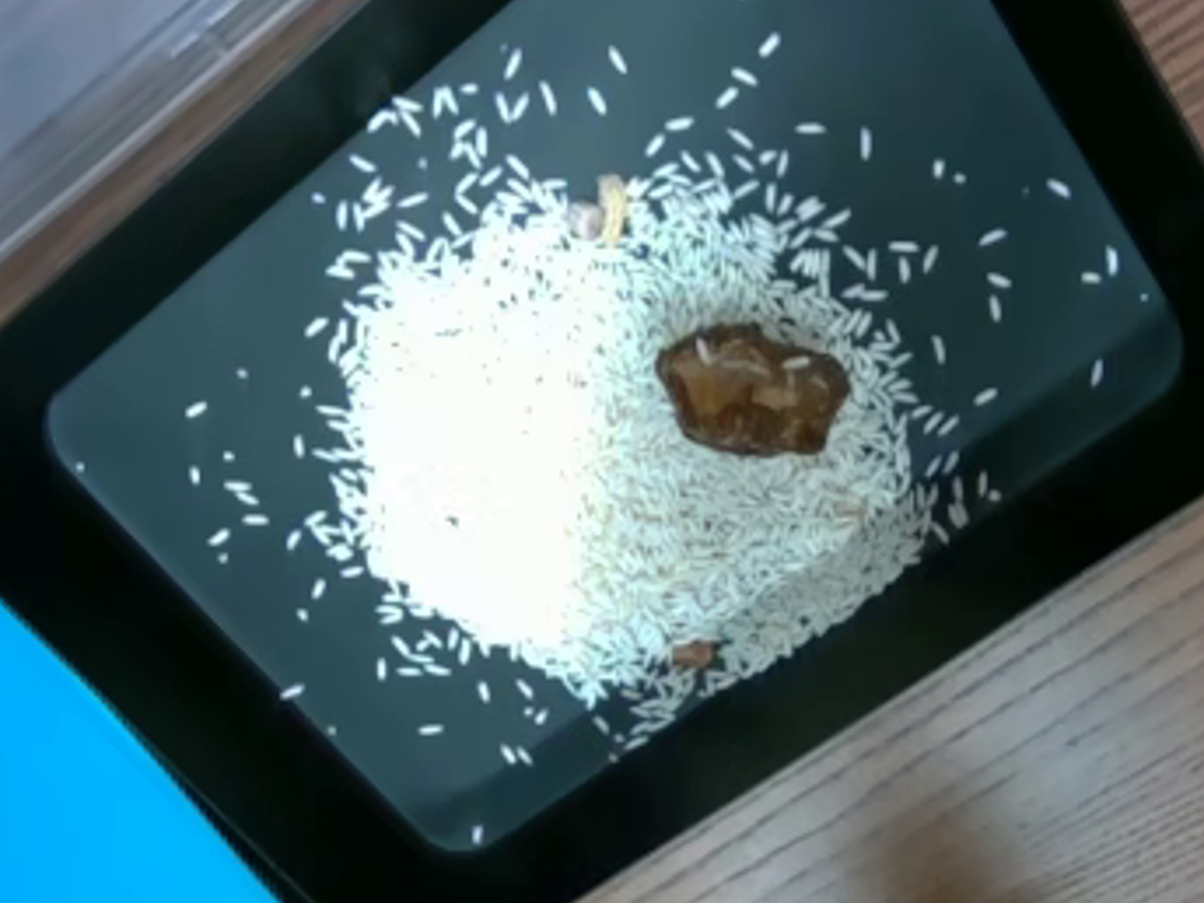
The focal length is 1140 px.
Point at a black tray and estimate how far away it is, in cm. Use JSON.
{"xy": [1107, 456], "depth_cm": 28.9}
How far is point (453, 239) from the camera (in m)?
0.271
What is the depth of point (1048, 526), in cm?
28.9
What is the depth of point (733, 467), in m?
0.290
